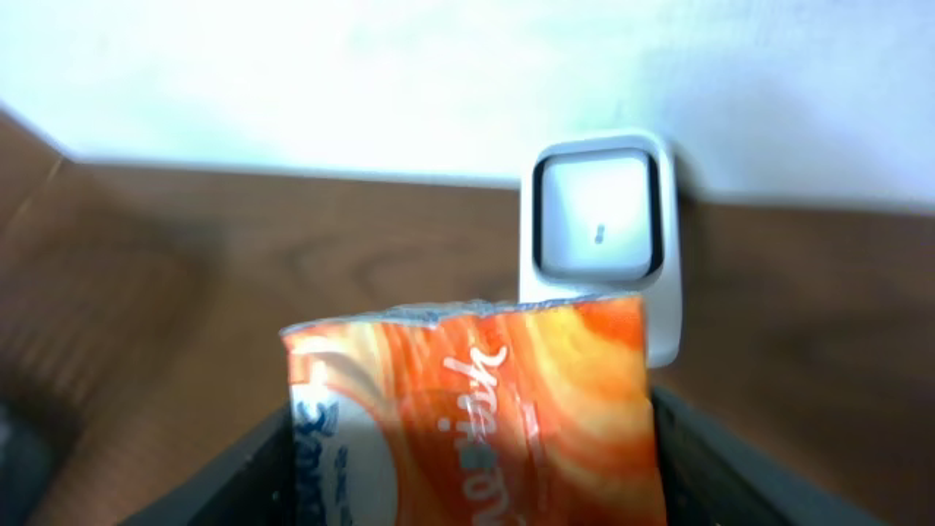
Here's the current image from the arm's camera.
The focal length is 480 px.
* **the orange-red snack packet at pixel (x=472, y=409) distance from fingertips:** 2 centimeters
